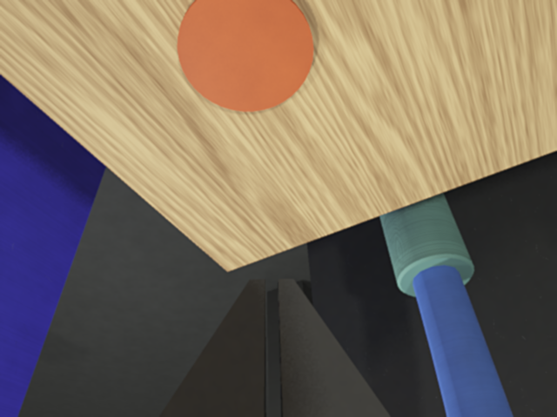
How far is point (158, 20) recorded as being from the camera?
30.7 centimetres

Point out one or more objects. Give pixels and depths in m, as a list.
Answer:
- coaster (245, 51): 0.322 m

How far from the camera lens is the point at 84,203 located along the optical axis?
834 millimetres

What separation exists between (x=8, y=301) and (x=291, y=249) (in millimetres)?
1102

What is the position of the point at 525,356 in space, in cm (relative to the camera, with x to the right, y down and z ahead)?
(32.3, 19.4, 57.1)

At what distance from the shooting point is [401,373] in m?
0.637

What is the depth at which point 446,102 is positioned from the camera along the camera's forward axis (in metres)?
0.365

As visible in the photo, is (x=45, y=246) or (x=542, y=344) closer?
(x=542, y=344)

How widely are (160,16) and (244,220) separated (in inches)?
8.71

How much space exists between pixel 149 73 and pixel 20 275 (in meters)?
0.483

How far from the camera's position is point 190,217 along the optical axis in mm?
458

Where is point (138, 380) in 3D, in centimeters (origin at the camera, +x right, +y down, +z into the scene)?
(-79.2, 97.9, 247.5)

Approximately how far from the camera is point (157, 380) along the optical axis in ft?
8.149

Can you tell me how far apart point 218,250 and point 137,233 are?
1.125 m

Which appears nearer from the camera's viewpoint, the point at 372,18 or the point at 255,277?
the point at 372,18

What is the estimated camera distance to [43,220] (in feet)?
2.409

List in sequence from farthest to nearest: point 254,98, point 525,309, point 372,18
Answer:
1. point 525,309
2. point 254,98
3. point 372,18

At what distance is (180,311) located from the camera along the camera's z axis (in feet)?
6.355
